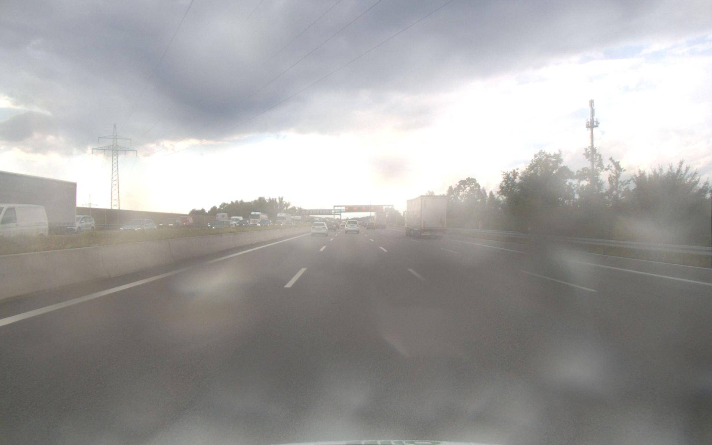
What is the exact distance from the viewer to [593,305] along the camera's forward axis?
1129cm

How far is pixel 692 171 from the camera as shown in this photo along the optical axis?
129ft

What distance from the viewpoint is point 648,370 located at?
633 centimetres

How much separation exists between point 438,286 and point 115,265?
8.76 m

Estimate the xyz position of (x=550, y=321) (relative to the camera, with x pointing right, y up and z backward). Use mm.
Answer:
(2965, -1541, -9413)

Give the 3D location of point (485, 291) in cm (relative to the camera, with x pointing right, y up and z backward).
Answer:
(277, -155, -1345)

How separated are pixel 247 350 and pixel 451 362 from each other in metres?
2.41

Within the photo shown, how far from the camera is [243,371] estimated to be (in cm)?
634

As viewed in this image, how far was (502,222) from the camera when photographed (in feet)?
241

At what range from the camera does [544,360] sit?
6.67m

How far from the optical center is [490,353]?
7.00 meters

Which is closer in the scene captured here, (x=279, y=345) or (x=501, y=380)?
(x=501, y=380)

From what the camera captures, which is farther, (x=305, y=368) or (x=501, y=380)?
(x=305, y=368)

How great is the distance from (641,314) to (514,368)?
5.03m

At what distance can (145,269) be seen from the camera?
18.3 meters

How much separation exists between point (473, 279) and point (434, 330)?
7.87 m

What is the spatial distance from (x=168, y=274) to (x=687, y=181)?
3656cm

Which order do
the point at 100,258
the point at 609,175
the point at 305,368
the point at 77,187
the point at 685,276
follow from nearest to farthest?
1. the point at 305,368
2. the point at 100,258
3. the point at 685,276
4. the point at 77,187
5. the point at 609,175

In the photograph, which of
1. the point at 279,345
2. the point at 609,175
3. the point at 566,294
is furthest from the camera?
the point at 609,175

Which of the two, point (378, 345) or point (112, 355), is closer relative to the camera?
point (112, 355)

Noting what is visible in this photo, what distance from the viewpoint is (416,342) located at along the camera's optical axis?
7.66 metres

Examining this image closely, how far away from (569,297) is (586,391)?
7379mm

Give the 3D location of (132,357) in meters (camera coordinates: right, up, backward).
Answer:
(-2.55, -1.47, -6.68)
